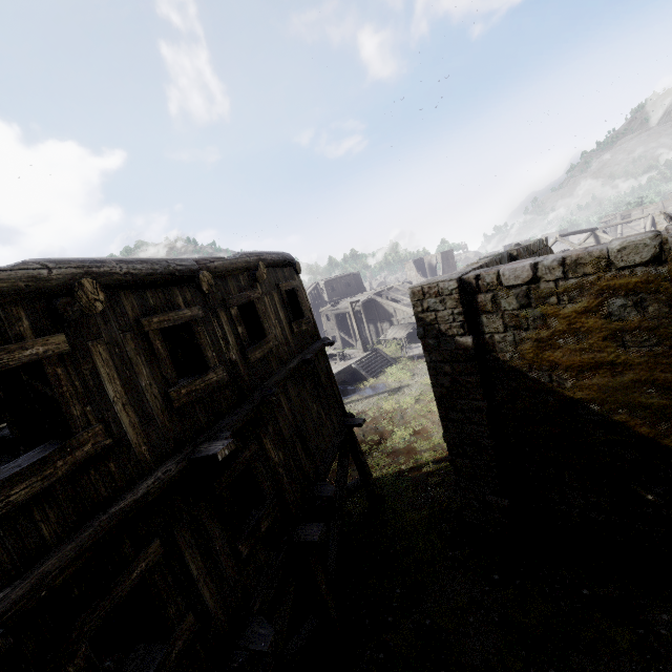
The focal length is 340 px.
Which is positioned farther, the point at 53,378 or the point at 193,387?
the point at 193,387

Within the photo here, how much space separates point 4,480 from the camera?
10.0ft

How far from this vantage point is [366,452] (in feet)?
56.7

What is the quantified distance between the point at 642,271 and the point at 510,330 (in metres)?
2.36

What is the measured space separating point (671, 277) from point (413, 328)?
2986 centimetres

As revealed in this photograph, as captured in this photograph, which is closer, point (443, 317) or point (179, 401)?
point (179, 401)

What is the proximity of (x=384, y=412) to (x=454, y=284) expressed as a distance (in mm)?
14358

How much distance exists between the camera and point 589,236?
36.4 meters

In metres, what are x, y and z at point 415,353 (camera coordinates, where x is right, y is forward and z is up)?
(6.87, 29.11, -1.50)

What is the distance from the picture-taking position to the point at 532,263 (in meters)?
6.72

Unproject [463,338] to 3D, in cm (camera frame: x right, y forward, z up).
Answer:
(299, 787, -6)

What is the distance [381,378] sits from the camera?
88.0 feet

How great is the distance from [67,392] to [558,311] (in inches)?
316

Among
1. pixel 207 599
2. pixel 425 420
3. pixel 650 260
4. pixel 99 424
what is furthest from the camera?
pixel 425 420

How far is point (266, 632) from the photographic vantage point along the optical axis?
4871 mm

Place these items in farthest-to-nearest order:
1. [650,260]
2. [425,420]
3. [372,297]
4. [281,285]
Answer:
[372,297]
[425,420]
[281,285]
[650,260]

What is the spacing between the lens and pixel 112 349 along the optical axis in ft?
14.5

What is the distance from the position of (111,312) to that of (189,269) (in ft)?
5.88

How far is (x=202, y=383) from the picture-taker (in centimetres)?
559

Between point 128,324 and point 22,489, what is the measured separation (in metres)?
2.25

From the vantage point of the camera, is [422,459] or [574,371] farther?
[422,459]

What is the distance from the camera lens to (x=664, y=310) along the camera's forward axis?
5.68 meters

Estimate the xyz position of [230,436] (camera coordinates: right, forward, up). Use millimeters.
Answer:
(-1700, 5414, -1616)
